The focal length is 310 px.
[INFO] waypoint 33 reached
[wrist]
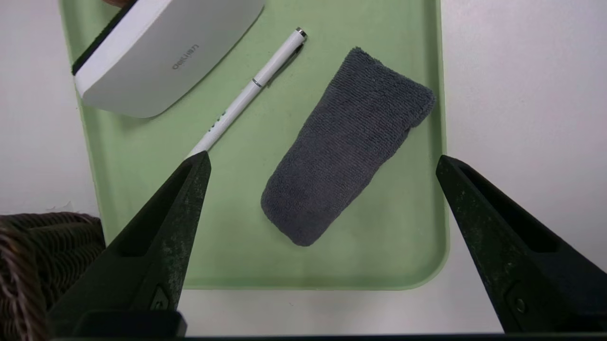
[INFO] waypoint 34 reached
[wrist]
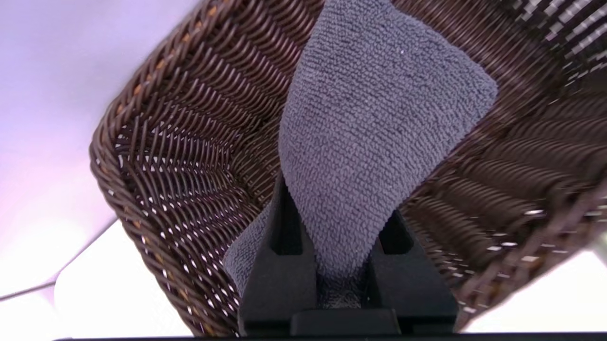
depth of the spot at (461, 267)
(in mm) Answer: Roughly 141 millimetres.
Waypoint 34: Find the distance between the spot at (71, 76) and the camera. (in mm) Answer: It's about 157 millimetres away.
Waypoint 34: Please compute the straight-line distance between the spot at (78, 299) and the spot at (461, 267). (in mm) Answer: roughly 372 millimetres
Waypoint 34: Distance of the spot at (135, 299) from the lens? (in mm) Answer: 299 millimetres from the camera.
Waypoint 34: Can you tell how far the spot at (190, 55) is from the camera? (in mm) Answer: Somewhere near 170 millimetres.
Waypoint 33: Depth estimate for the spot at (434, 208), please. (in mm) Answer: About 210 millimetres.
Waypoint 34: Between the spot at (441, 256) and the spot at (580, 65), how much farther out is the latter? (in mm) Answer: Roughly 32 millimetres.
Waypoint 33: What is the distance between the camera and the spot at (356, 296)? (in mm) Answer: Maybe 233 millimetres.
